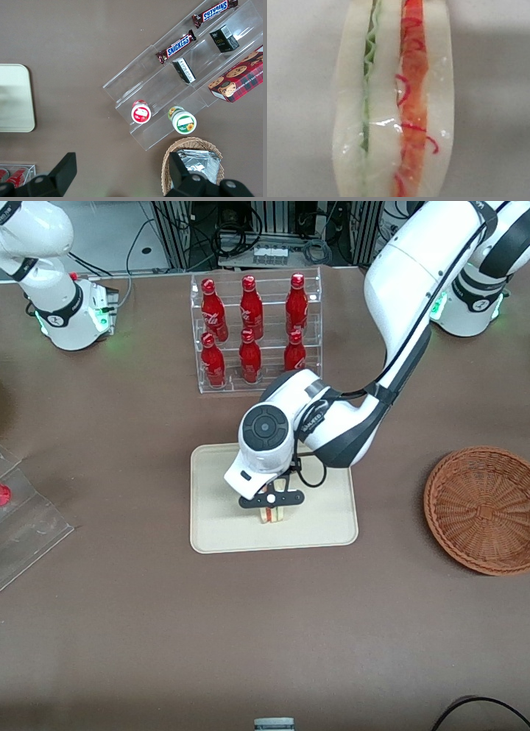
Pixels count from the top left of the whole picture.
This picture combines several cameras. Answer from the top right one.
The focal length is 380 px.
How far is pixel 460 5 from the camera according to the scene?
20.3 cm

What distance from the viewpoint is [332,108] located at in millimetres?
225

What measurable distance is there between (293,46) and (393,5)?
0.066 metres

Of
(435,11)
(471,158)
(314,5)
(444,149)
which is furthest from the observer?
(471,158)

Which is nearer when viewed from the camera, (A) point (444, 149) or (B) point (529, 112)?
(A) point (444, 149)

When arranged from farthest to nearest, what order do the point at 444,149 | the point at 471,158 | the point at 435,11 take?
1. the point at 471,158
2. the point at 435,11
3. the point at 444,149

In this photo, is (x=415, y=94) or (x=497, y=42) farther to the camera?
(x=497, y=42)

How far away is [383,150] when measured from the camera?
0.464ft

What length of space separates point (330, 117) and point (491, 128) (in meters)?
0.097

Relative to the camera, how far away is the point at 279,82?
0.732ft

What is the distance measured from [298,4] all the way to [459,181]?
5.63 inches

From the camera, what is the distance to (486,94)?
219 mm

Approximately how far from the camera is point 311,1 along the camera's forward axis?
0.679 feet

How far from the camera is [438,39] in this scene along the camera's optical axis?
16.7 cm

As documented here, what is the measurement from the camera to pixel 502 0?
201mm

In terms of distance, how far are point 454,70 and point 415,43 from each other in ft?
0.179

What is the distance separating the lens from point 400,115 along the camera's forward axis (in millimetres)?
148

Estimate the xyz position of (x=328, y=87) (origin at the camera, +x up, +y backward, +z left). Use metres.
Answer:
(0.006, -0.223, 0.041)

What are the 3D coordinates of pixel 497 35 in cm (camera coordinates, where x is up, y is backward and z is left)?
(3.5, -20.7, -5.5)

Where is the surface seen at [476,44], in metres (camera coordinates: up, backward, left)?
(0.031, -0.209, -0.044)

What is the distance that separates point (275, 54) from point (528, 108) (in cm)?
15.1

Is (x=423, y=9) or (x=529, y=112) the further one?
(x=529, y=112)
